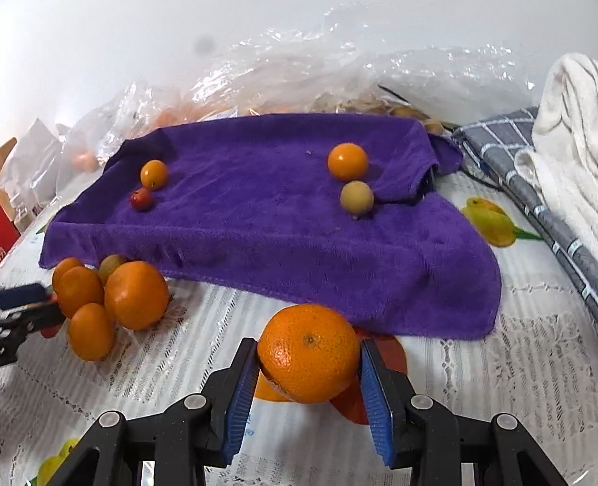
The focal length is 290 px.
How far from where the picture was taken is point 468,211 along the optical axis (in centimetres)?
20.8

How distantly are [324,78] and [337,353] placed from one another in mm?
318

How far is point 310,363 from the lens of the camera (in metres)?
0.094

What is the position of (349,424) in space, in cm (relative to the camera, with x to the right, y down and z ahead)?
(2.2, 7.9, 10.9)

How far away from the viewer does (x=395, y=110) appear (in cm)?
30.4

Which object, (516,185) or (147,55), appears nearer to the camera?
(516,185)

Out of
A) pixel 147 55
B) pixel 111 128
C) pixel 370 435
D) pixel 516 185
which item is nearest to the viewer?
pixel 370 435

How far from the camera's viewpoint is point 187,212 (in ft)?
0.788

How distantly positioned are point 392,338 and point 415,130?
205 millimetres

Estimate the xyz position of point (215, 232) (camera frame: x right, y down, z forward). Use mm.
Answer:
(-47, -6, 161)

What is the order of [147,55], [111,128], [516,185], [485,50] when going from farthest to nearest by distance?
[147,55]
[111,128]
[485,50]
[516,185]

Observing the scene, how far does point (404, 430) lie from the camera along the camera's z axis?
6.2 centimetres

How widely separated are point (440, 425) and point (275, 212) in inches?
7.27

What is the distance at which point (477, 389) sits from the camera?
10.9 centimetres

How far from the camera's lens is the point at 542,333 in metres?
0.121

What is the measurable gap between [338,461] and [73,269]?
8.20 inches

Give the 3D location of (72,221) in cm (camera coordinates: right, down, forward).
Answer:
(-22.4, -2.8, 22.7)

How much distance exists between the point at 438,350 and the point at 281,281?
92mm

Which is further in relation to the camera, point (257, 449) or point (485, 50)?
point (485, 50)

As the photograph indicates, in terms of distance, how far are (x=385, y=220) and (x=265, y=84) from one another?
0.852 ft

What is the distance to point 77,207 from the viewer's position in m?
0.234

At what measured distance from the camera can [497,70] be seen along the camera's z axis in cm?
19.8
